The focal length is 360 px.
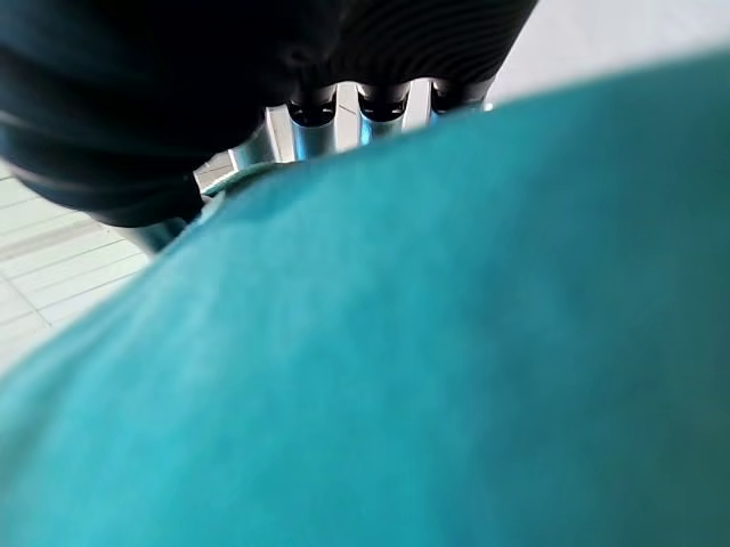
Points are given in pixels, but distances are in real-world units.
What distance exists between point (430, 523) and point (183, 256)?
5.6cm

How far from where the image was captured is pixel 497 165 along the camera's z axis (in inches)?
2.77

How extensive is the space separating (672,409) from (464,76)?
0.076 m

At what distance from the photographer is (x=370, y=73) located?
8.4 centimetres

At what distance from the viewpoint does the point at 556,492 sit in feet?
0.146

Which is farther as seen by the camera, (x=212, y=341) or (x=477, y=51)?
(x=477, y=51)

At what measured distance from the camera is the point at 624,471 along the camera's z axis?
0.143ft

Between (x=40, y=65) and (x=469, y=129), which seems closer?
(x=40, y=65)

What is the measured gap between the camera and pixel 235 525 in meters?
0.045

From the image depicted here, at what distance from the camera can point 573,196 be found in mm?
62

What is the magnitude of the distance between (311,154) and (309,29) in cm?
6.9

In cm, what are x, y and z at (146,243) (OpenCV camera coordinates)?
(-4.9, -1.1, 8.8)

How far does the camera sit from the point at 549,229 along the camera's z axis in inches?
2.41

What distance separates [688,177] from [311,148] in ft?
0.297

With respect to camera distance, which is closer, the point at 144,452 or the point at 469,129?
the point at 144,452

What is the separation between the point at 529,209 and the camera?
0.216 feet

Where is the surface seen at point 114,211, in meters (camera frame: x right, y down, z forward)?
(-0.053, -0.018, 0.082)

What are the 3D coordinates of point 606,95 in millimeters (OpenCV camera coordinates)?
(45, -34, 63)

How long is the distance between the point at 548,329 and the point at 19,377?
4.33 inches

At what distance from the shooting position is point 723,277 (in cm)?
4.7
